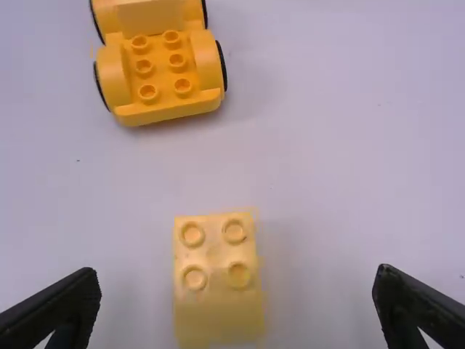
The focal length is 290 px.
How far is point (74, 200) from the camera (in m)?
0.135
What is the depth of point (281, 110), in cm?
15.6
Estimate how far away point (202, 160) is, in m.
0.144
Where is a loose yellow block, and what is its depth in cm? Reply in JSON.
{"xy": [218, 291], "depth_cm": 10.1}
